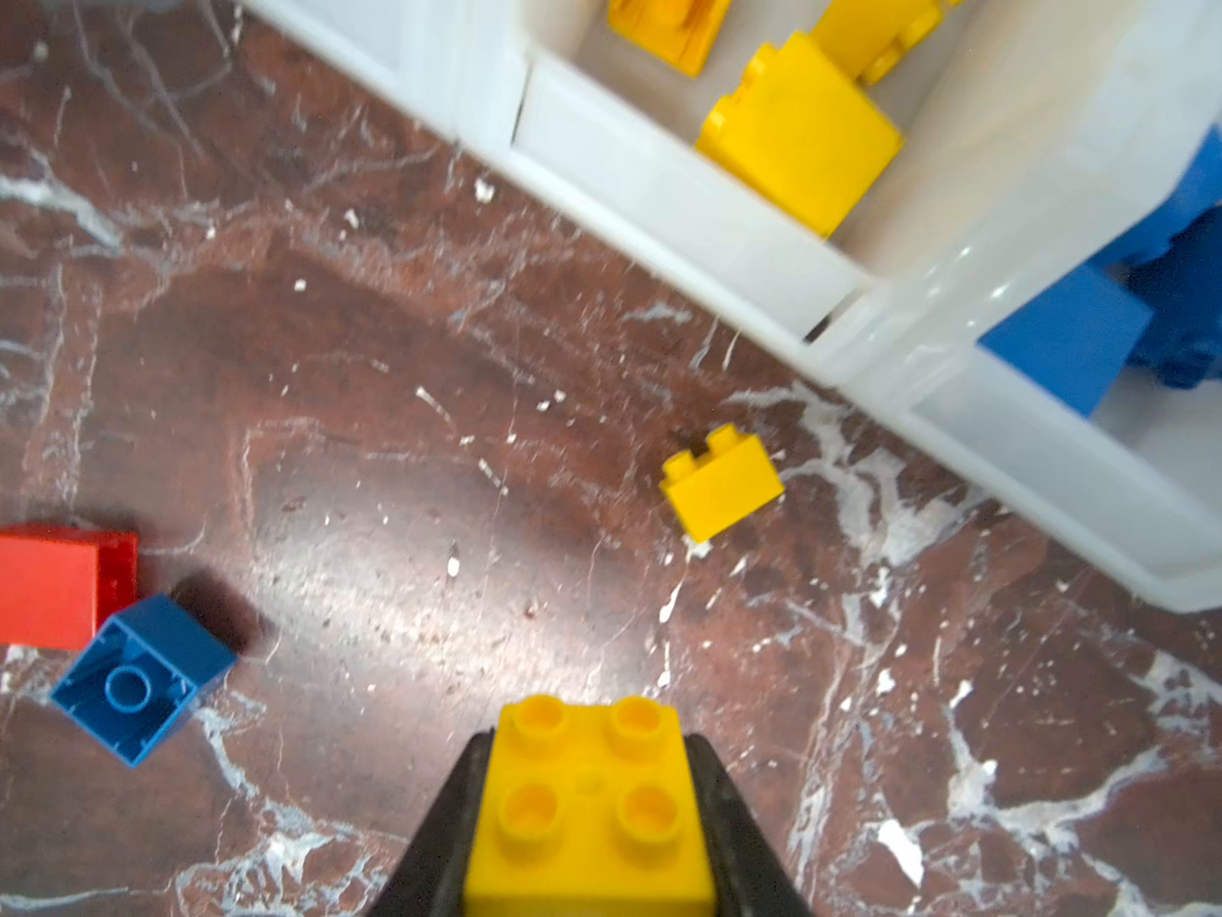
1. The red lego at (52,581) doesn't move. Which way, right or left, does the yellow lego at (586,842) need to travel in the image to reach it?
left
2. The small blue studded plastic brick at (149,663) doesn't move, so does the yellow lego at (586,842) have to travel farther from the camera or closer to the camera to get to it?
farther
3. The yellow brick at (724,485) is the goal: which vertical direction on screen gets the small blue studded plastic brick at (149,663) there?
up
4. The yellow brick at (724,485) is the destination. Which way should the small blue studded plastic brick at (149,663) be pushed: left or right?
right
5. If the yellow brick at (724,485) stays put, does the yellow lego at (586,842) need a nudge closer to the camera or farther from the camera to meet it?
farther
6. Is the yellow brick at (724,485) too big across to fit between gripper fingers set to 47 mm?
no
